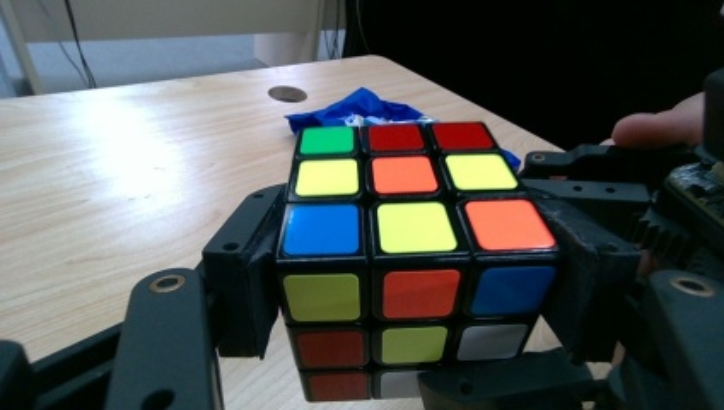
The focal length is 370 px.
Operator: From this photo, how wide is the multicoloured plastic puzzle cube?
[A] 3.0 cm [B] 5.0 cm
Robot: [B] 5.0 cm
